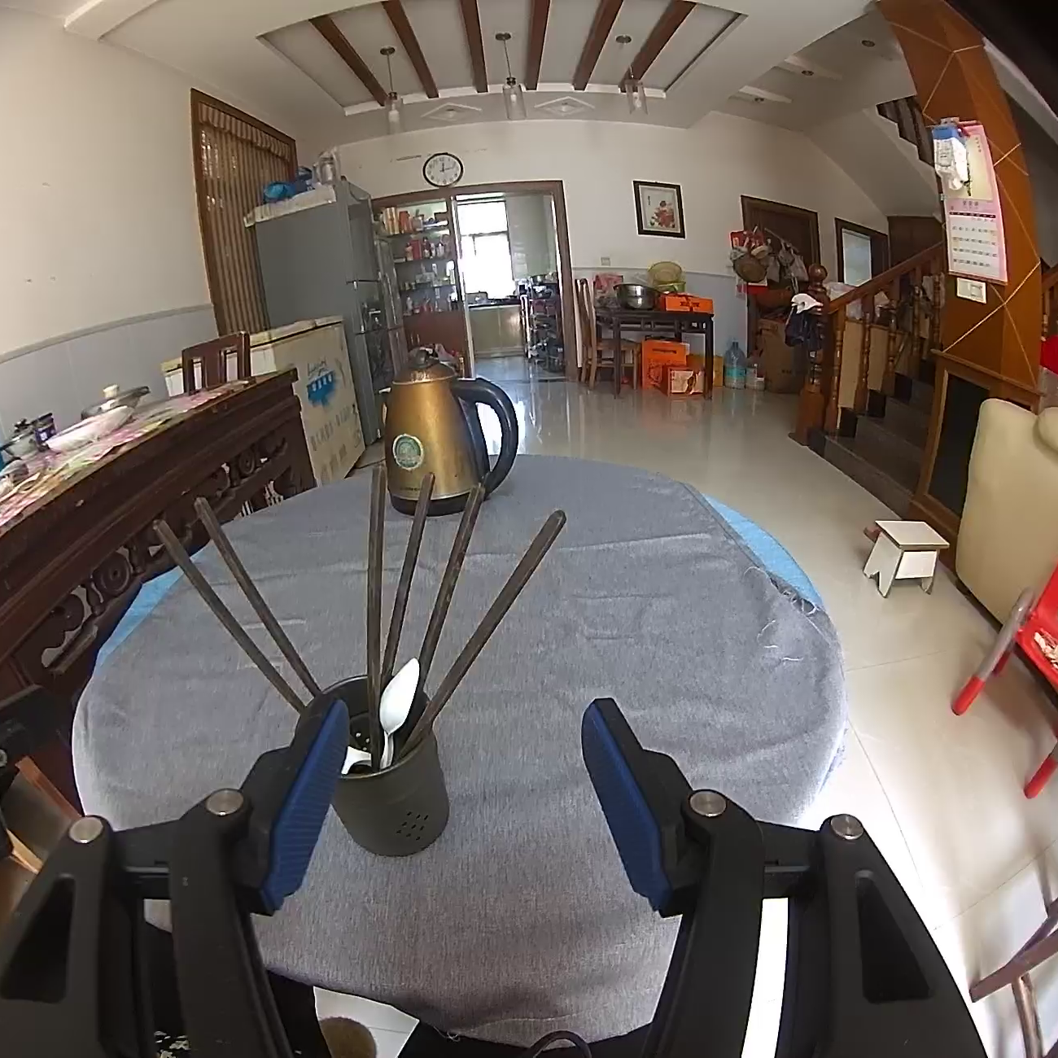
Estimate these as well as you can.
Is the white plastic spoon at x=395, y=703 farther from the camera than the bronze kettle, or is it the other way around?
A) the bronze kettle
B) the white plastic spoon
A
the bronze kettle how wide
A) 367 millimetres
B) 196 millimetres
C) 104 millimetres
B
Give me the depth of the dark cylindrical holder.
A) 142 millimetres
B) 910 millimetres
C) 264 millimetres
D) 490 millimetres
C
